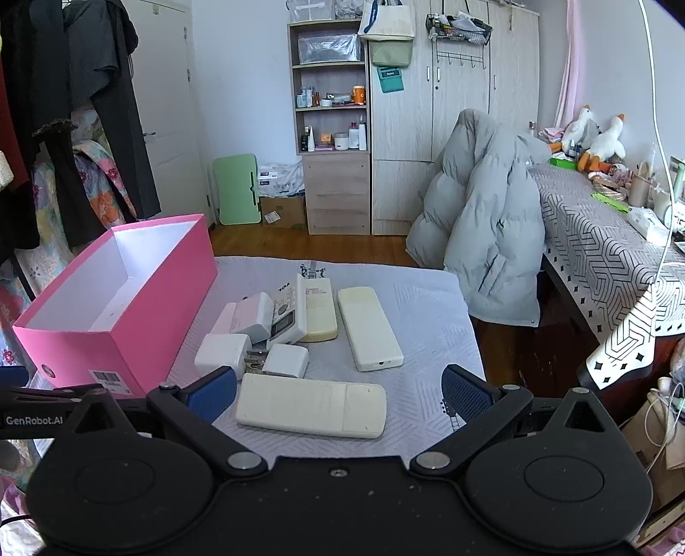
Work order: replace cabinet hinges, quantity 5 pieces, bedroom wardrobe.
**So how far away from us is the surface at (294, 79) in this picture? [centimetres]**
170 cm.

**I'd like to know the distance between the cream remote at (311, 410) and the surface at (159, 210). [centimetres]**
106 cm.

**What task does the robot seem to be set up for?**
Sorting small items into a box

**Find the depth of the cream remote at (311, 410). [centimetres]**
28 cm.

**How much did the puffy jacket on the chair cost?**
I can't tell its price from the photo.

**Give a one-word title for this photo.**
Tidying

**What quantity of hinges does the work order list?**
5 pieces

